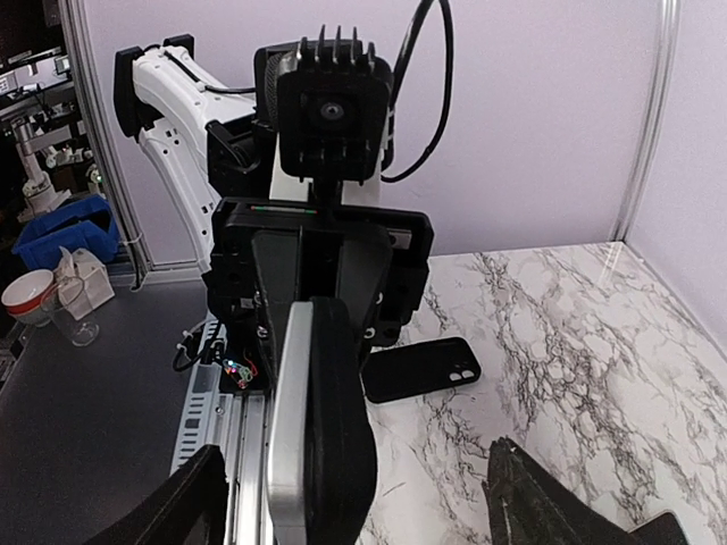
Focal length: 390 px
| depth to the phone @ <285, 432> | 7.5 cm. |
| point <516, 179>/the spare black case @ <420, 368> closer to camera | The spare black case @ <420, 368>. |
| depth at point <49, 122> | 58.7 cm. |
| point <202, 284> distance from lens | 66.3 cm. |
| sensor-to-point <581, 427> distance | 39.8 cm. |
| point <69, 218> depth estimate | 71.2 cm. |
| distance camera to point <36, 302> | 52.5 cm. |
